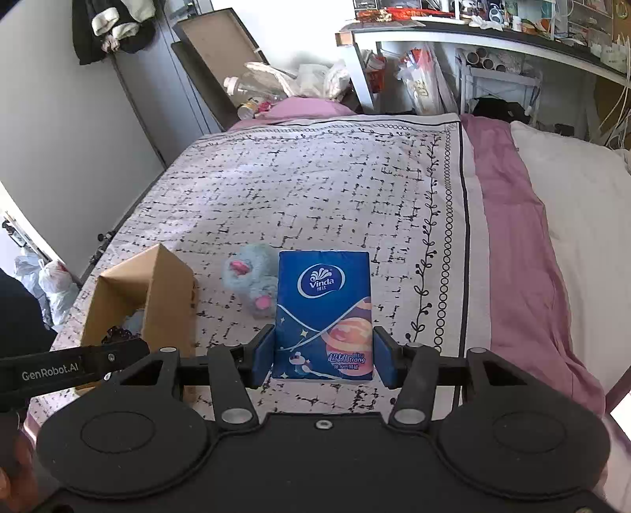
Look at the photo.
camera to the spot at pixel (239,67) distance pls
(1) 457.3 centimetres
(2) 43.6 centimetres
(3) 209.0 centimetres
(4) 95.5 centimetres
4

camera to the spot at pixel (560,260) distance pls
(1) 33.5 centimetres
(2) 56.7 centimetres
1

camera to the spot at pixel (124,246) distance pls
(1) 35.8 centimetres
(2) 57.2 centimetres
2

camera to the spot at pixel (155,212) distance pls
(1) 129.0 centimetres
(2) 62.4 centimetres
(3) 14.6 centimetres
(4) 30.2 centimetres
2

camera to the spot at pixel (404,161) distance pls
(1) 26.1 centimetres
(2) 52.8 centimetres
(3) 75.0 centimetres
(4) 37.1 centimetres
2

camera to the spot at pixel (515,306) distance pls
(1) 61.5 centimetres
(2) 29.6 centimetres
2

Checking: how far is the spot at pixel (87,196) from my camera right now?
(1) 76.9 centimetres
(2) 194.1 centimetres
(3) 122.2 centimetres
3

